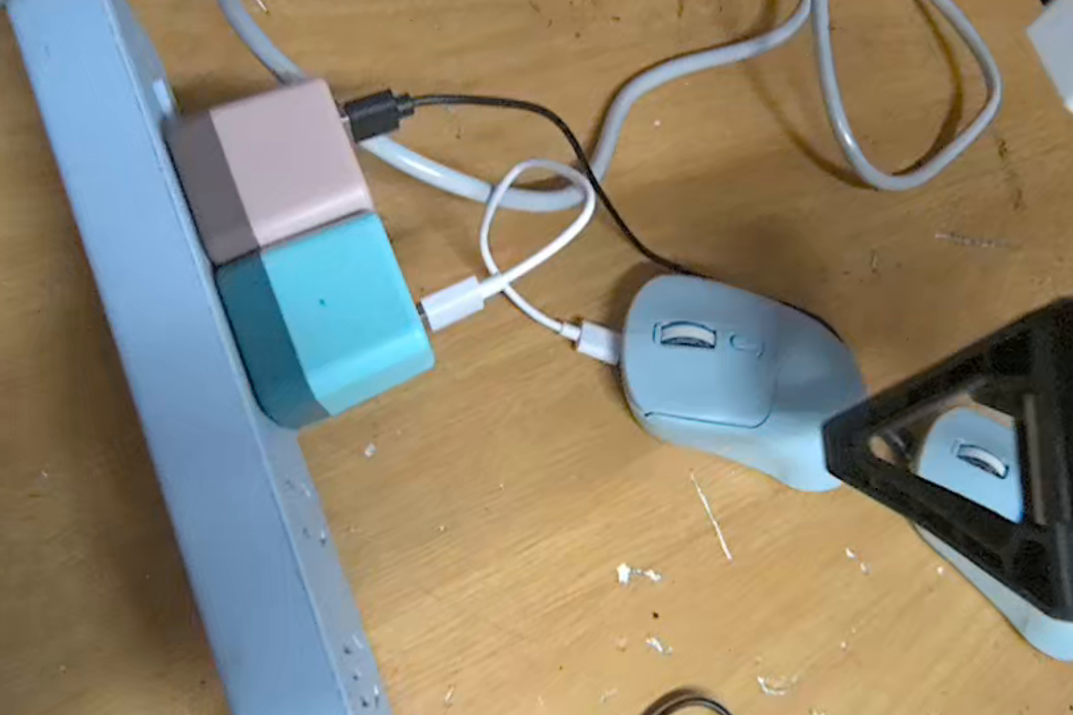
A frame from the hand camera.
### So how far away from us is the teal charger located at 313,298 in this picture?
Close to 22.6 cm.

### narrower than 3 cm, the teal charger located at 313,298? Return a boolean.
False

